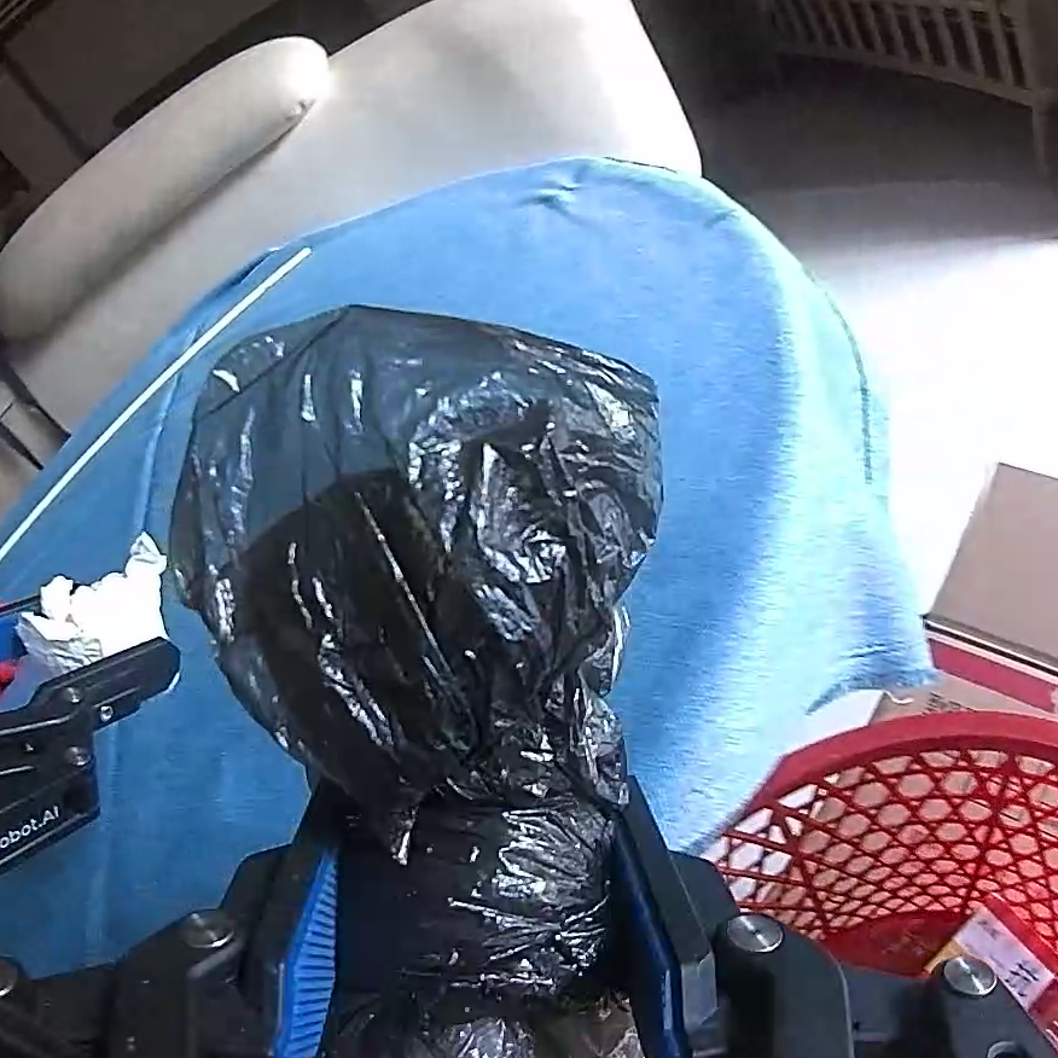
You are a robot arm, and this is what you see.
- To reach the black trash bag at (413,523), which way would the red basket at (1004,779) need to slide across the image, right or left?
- Left.
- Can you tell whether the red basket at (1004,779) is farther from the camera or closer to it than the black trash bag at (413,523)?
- Farther.
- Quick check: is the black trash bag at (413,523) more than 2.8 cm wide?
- Yes.
